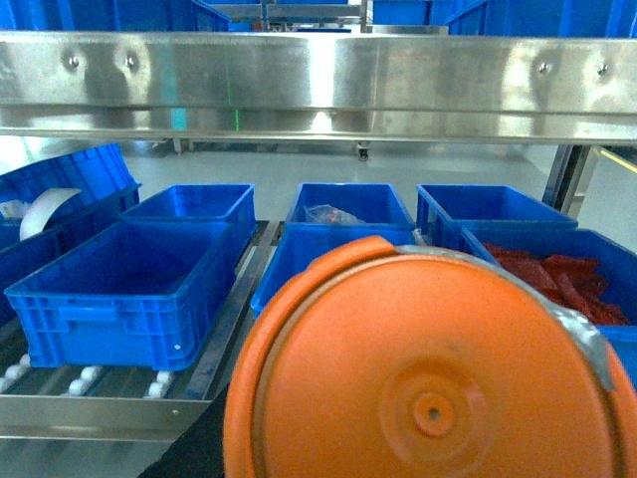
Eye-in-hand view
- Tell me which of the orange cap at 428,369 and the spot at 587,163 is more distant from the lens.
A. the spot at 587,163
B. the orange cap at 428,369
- A.
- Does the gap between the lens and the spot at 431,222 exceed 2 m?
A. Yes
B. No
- B.
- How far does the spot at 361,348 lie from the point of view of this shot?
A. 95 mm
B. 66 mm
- A.
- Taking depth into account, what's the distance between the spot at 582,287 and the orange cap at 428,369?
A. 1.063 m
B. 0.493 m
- A.
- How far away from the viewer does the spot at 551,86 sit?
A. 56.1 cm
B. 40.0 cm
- B.
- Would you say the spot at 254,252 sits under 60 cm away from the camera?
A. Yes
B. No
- B.
